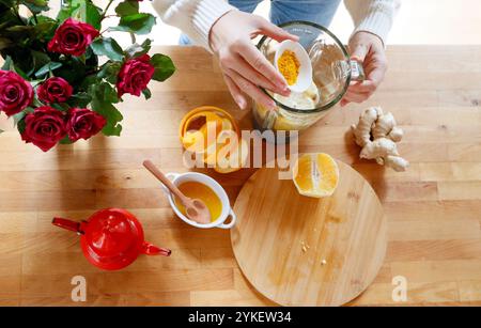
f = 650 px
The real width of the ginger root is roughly 8 centimeters.
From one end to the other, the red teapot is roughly 19 centimeters.
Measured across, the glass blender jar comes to 16 centimeters.
